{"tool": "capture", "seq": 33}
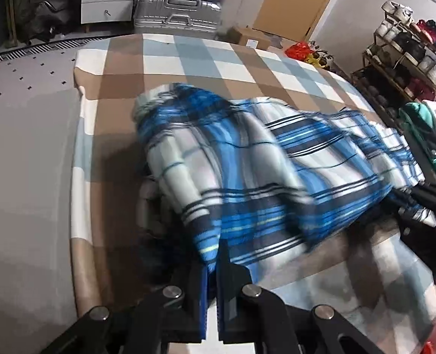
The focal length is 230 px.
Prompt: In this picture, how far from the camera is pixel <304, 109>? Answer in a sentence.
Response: The camera is 0.385m from pixel <304, 109>.

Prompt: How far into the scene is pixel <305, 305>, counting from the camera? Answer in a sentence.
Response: I'd estimate 0.187m.

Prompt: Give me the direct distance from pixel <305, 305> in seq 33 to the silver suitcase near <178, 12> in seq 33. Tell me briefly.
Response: About 1.303m, straight-line.

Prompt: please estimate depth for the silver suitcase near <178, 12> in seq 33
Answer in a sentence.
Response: The silver suitcase near <178, 12> in seq 33 sits about 0.989m away.

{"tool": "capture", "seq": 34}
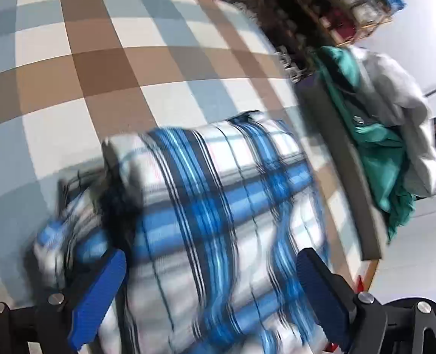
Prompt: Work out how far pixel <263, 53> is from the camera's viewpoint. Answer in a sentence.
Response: It's about 0.401m away.

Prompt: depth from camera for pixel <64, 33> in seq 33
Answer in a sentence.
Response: The depth is 1.043m.

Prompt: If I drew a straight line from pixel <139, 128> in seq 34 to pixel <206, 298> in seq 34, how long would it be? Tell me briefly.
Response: Just about 0.152m.

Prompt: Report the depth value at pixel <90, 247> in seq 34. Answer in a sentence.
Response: That's 0.111m.

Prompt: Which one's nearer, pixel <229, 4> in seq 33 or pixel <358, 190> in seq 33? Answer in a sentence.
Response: That would be pixel <358, 190> in seq 33.

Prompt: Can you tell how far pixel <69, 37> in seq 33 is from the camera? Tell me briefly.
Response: Estimated at 1.030m.

